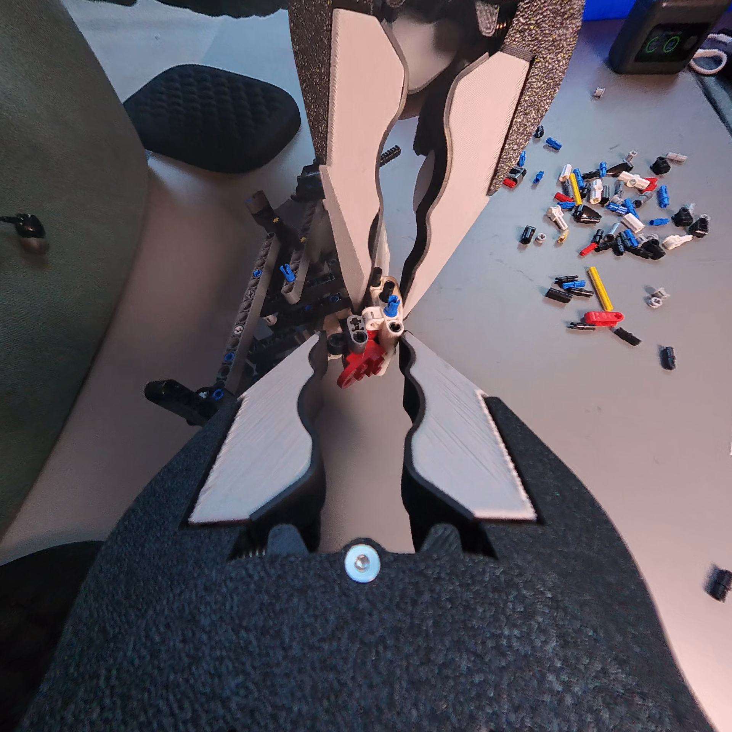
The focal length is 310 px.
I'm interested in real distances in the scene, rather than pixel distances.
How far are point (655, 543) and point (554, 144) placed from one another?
341mm

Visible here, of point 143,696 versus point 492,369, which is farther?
point 492,369

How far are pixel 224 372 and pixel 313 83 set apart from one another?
11.7 centimetres

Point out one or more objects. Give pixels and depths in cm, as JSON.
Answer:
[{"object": "red beam", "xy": [604, 317], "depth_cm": 21.8}, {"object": "yellow axle", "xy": [600, 288], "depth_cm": 23.2}, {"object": "dark lego chassis", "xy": [273, 301], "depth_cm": 17.4}, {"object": "grey worktop", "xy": [549, 381], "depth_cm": 20.8}]

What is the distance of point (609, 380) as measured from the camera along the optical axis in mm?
207

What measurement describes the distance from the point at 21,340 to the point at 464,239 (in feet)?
1.019

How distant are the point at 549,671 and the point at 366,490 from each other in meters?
0.149

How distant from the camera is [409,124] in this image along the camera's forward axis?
0.325 meters

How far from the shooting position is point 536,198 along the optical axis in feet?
0.908

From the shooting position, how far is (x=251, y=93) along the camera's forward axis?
31.6cm

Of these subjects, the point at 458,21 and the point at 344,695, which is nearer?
the point at 344,695

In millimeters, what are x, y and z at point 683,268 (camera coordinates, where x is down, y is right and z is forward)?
(-77, 251, 243)

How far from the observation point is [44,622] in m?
0.144

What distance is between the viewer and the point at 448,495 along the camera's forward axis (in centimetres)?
6.7

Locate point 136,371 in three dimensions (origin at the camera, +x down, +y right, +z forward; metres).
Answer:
(0.004, -0.162, 0.217)

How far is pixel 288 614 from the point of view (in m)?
0.046

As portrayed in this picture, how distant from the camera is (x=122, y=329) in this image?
0.231 meters

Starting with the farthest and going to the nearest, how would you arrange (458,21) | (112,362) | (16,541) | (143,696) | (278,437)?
1. (112,362)
2. (16,541)
3. (458,21)
4. (278,437)
5. (143,696)
